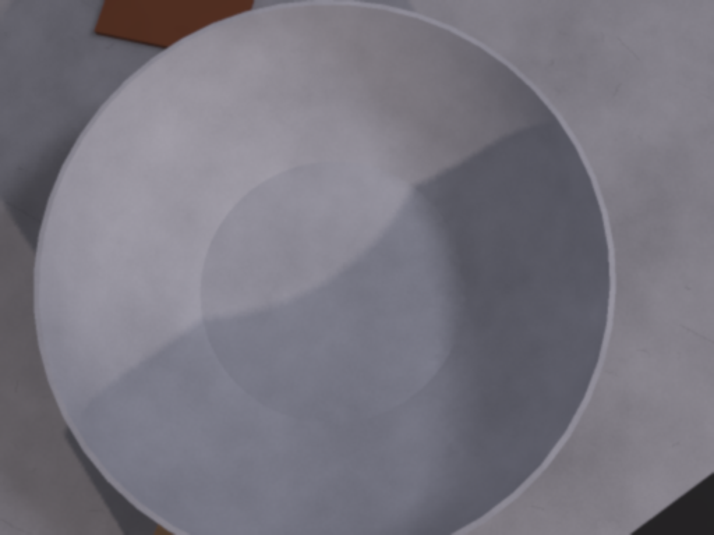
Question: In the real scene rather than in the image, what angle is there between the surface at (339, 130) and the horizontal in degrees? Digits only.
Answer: 31

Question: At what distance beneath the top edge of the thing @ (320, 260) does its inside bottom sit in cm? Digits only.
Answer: 5.7

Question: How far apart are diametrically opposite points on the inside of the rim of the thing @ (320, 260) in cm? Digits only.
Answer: 20.6

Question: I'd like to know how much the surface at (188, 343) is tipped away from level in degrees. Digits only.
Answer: 30

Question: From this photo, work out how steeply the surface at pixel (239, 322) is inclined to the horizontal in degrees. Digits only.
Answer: 0

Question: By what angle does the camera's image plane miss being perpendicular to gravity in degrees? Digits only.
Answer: 12

